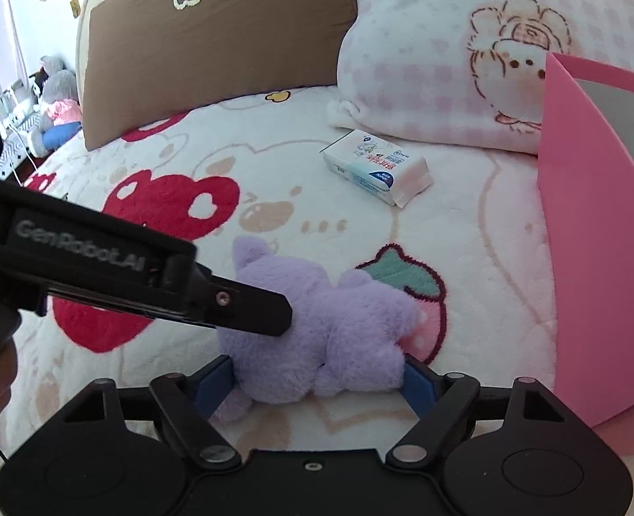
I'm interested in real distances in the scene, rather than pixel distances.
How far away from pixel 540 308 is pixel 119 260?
0.191 m

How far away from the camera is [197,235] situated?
0.870 ft

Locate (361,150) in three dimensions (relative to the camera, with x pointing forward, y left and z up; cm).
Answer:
(24.6, -3.5, 8.5)

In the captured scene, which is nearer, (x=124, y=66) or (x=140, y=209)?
(x=140, y=209)

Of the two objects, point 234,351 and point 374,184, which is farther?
point 374,184

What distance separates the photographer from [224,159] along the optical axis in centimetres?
33.4

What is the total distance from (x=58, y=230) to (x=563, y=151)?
0.216 m

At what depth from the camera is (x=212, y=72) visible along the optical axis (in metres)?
0.408

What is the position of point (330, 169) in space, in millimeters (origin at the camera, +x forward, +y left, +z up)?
(272, -11, 76)

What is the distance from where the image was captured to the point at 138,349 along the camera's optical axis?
200 mm

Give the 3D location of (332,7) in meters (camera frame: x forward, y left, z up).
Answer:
(0.300, -0.020, 0.298)

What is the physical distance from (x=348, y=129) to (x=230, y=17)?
0.243 m

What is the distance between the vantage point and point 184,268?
74mm

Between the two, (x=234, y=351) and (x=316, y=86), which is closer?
(x=234, y=351)

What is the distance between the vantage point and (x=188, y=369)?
0.180m

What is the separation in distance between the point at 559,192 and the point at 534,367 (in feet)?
0.332

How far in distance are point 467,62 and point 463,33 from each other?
3.0cm

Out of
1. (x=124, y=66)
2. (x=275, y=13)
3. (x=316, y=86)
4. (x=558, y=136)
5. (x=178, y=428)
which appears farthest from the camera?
(x=124, y=66)

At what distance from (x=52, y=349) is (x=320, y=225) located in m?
0.267

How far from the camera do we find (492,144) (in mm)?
231

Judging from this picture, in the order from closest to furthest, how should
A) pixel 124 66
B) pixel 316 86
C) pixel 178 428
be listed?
1. pixel 178 428
2. pixel 316 86
3. pixel 124 66

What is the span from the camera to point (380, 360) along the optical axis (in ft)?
0.390

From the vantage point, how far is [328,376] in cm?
13.6
